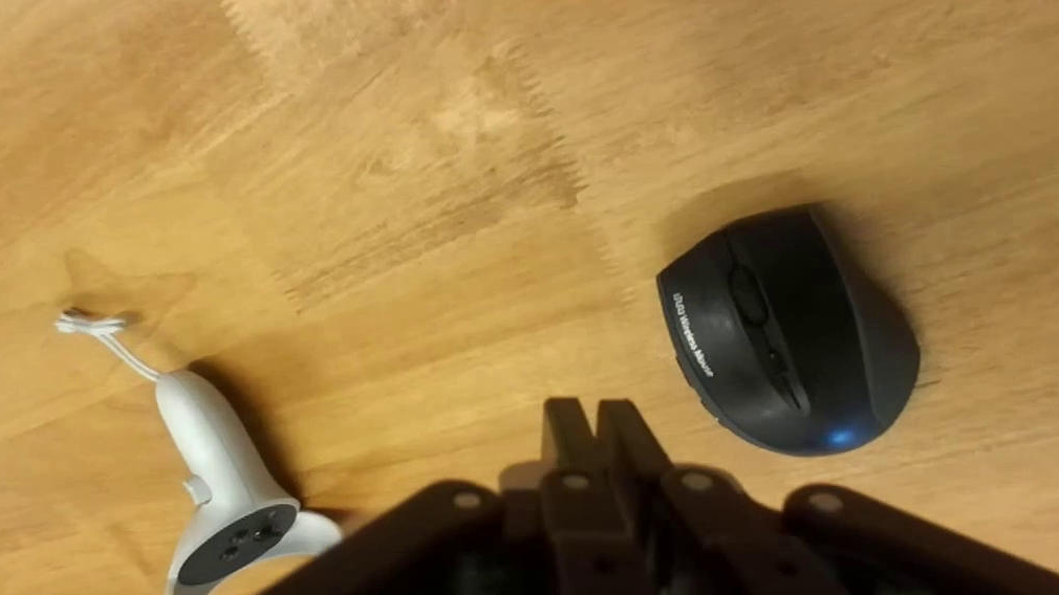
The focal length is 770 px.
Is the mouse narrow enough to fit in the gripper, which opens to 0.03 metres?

No.

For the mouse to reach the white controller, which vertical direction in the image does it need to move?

Down.

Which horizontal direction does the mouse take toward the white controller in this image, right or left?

Left.

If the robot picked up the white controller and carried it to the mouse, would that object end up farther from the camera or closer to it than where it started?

Closer.

